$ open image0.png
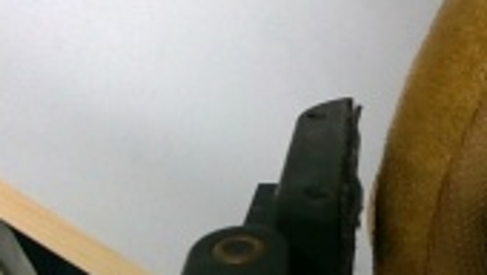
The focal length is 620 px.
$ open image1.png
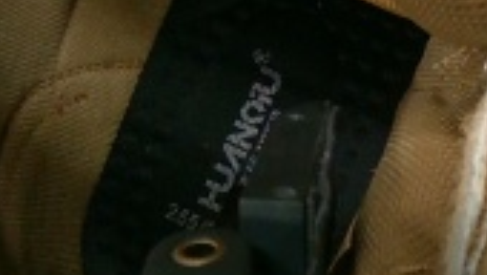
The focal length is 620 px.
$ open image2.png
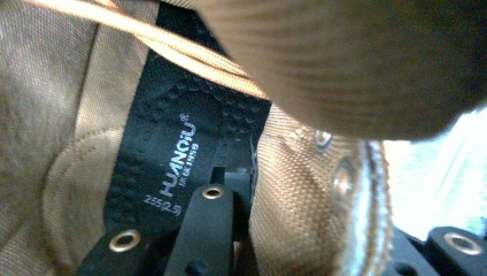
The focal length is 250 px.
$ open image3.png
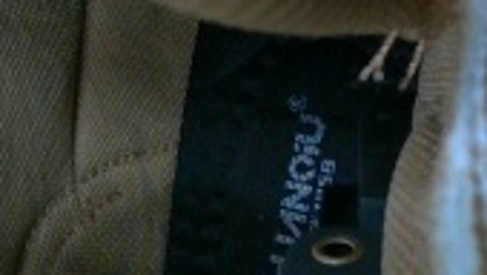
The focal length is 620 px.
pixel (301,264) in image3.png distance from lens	3.0 inches
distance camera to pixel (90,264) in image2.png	2.1 inches
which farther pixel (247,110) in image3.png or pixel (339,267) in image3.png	pixel (247,110) in image3.png
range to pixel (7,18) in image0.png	10.0 inches
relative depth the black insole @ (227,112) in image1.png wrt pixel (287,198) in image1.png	4.3 inches
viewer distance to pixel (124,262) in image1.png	7.1 inches
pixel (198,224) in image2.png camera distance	2.5 inches
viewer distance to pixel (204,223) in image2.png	2.5 inches
